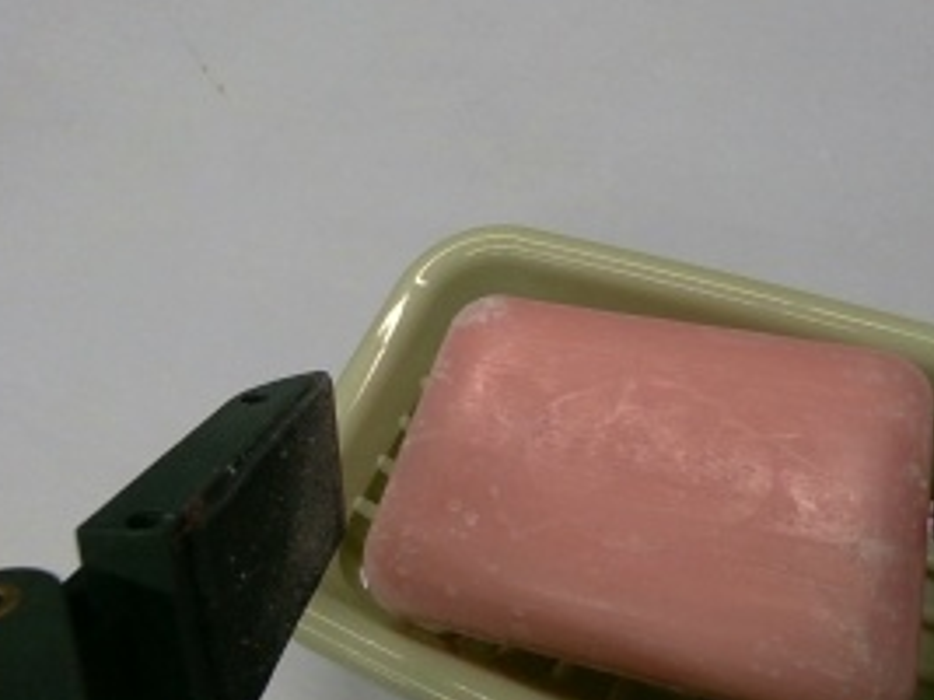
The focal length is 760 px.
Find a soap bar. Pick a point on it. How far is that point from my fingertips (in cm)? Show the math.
Where the fingertips would meet: pixel (636, 432), depth ≈ 11.2 cm
Soap bar: pixel (652, 516), depth ≈ 10.3 cm
Forward = object depth - fingertip depth = 10.3 - 11.2 = -0.9 cm
Right of the fingertips ≈ 0.2 cm
Down from the fingertips ≈ 1.1 cm
Total distance = sqrt(forward^2 + right^2 + down^2) = sqrt((-0.9)^2 + 0.2^2 + 1.1^2) = 1.4 cm
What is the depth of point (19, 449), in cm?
18.4
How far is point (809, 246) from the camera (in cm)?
17.6
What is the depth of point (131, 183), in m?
0.22
